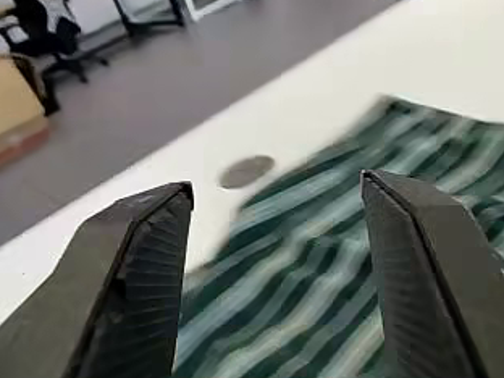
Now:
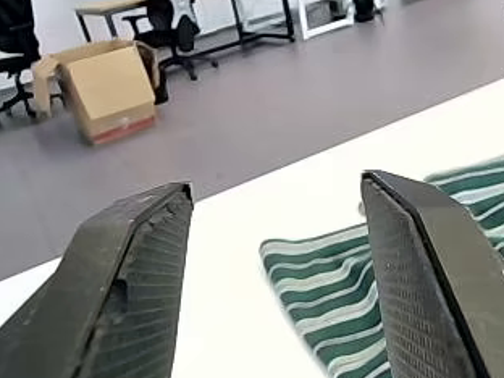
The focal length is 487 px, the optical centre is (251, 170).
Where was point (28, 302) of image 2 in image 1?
on the gripper
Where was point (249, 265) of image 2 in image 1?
hidden
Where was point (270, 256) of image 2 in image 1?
hidden
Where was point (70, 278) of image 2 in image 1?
on the gripper
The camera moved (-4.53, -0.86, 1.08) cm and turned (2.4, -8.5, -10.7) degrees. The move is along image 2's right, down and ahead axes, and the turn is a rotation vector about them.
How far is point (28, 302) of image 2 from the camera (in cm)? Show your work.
Same point in image 1: it moves with the camera, so can't triangulate
Depth: about 6.2 cm
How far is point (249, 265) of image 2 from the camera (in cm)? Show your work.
Same point in image 1: hidden, so can't triangulate
Depth: about 40.4 cm
